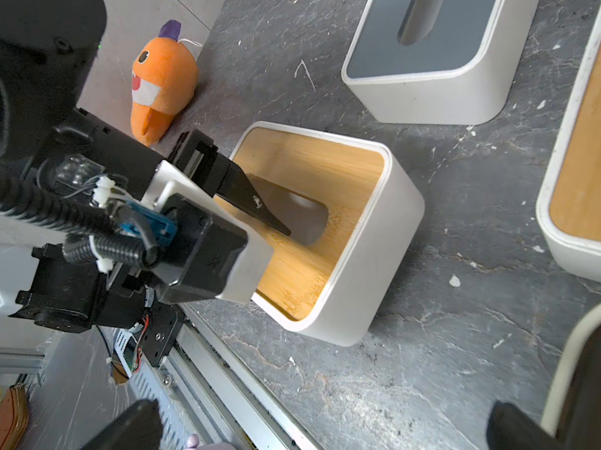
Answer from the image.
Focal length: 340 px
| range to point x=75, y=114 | 175 mm |
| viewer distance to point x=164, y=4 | 699 mm |
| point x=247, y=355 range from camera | 350 mm |
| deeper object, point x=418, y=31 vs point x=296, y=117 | point x=296, y=117 |
